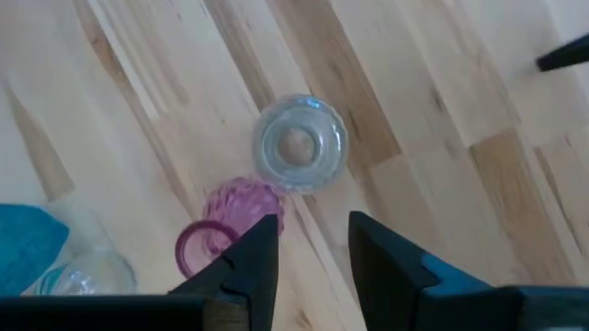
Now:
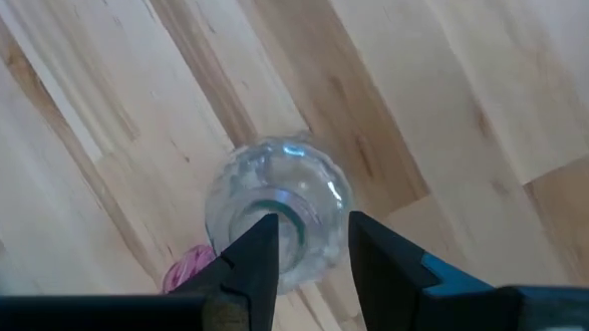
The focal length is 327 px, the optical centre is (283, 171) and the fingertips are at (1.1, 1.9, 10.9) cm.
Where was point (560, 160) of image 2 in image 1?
[492, 131]
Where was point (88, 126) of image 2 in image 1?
[150, 93]
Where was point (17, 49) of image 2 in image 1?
[101, 33]
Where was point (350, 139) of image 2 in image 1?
[345, 111]
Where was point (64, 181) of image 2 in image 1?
[127, 134]
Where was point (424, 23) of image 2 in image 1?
[401, 33]
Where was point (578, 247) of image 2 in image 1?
[505, 197]
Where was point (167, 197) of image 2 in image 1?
[205, 149]
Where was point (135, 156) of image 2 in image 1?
[184, 117]
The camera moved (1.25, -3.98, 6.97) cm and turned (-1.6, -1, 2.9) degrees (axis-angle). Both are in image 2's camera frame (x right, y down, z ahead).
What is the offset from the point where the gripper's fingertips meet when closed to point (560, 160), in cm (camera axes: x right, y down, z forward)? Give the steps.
Match in image 1: (492, 131)
Lens distortion: small
With the camera's turn undone = (492, 131) rotated by (1.6, 1, -2.9) degrees = (498, 110)
Shift in x = 498 − 560 = -62 px
Pixels from centre = 498 − 283 = 215 px
Depth = (focal length × move right − pixels from centre × move ahead) ÷ shift = (327 × 1.25 − 215 × 6.97) ÷ (-62) = (408.75 − 1498.55) ÷ (-62) = -1089.8 ÷ (-62) = 17.6 cm
Right of the camera ≈ 15.1 cm
Down from the camera ≈ -0.6 cm
From the fingertips = (right, down, depth) − fingertips = (15.1, -0.6, 17.6) − (1.1, 1.9, 10.9) = (14.0, -2.5, 6.7) cm
Is that point where the fingertips would close? no
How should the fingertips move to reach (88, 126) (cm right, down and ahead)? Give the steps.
Match in image 1: (150, 93)
Lens distortion: small
With the camera's turn undone = (150, 93) rotated by (1.6, 1, -2.9) degrees = (152, 91)
Shift in x = 152 − 88 = 64 px
Pixels from centre = 152 − 283 = -131 px
Depth = (focal length × move right − pixels from centre × move ahead) ÷ shift = (327 × 1.25 − (-131) × 6.97) ÷ 64 = (408.75 − (-913.07)) ÷ 64 = 1321.82 ÷ 64 = 20.7 cm
Right of the camera = (x − centre x) × depth ÷ focal length = (88 − 283) × 20.7 ÷ 327 = -12.3 cm
Down from the camera = (y − centre y) × depth ÷ focal length = (126 − 171) × 20.7 ÷ 327 = -2.8 cm
From the fingertips = (right, down, depth) − fingertips = (-12.3, -2.8, 20.7) − (1.1, 1.9, 10.9) = (-13.4, -4.7, 9.8) cm
Is that point where the fingertips would close? no
